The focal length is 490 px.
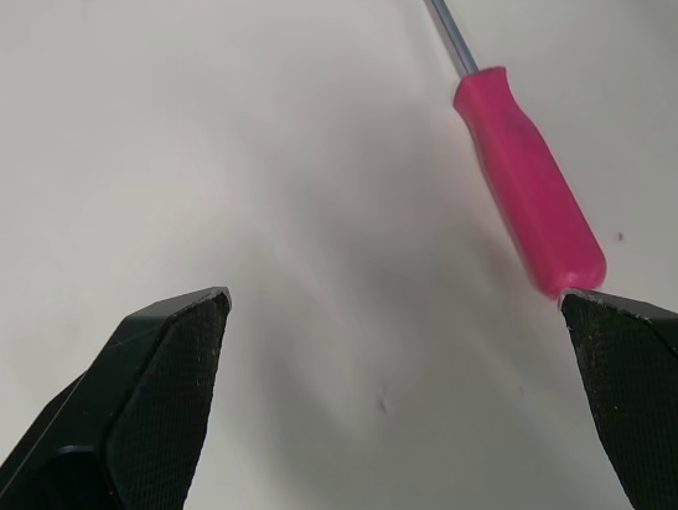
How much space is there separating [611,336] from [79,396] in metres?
0.082

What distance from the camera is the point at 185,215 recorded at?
16.7cm

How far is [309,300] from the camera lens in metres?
0.157

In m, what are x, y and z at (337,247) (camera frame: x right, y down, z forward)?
(0.000, -0.002, 0.163)

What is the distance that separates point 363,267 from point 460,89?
75 millimetres

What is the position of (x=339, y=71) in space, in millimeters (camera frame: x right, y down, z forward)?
(1, -69, 186)

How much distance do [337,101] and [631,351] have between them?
137 millimetres

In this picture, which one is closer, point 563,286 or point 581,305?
point 581,305

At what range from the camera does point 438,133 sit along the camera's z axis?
0.583 ft

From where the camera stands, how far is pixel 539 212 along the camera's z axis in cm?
15.5

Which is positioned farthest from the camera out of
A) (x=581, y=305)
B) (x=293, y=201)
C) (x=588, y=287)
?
(x=293, y=201)

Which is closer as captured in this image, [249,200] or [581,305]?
[581,305]

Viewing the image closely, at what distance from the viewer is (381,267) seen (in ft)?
0.530

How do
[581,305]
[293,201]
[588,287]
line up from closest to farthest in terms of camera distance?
1. [581,305]
2. [588,287]
3. [293,201]

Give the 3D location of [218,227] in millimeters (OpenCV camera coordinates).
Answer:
(-39, -9, 165)

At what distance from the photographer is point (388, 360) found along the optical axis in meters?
0.151

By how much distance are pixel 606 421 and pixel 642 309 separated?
21 millimetres

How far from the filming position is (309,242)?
164 mm

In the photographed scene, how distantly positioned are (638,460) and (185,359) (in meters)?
0.073

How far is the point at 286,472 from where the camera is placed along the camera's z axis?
0.135m

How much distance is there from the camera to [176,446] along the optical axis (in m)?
0.074

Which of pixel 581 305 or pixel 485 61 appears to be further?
pixel 485 61

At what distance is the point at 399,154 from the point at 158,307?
11.4 centimetres
